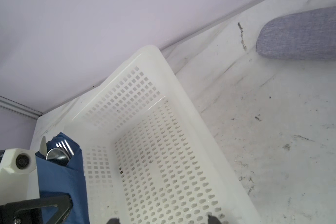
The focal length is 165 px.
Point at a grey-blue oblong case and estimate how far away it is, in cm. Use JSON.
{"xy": [327, 32], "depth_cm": 21.9}
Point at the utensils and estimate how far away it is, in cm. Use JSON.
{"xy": [59, 151], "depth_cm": 22.1}
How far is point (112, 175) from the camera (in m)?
0.390
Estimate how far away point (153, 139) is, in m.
0.352
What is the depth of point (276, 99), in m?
0.256
